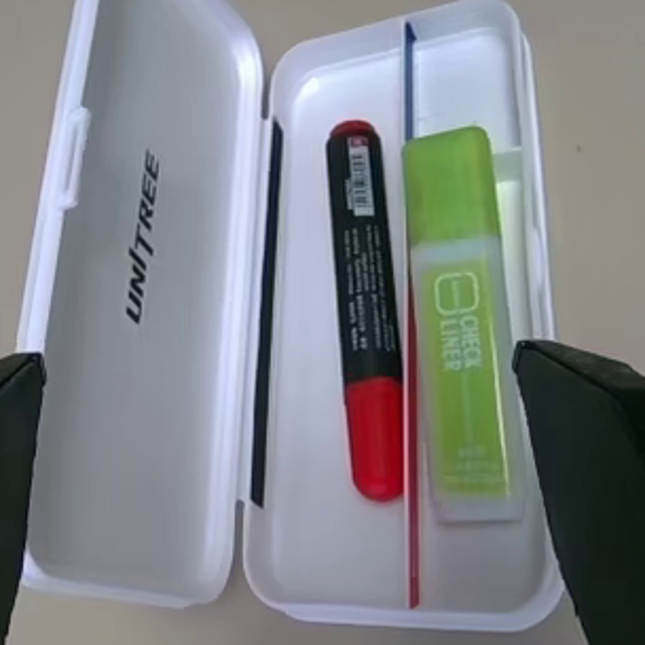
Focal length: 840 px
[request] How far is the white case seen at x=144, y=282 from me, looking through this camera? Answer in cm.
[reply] Maybe 23.6cm.
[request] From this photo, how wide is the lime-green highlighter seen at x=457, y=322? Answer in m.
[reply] Best guess: 0.024m.
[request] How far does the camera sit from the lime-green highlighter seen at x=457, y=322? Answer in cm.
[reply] Around 23.1cm.
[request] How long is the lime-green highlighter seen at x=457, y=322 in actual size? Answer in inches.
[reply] Probably 4.4in.
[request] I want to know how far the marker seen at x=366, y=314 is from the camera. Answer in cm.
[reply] Somewhere near 24.8cm.
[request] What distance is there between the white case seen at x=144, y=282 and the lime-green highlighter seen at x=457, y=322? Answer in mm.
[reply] About 88mm.
